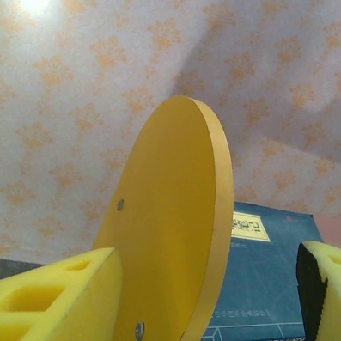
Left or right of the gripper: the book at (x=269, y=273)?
Pretty sure it's right.
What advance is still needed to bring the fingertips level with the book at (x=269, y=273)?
Something like 13 cm.
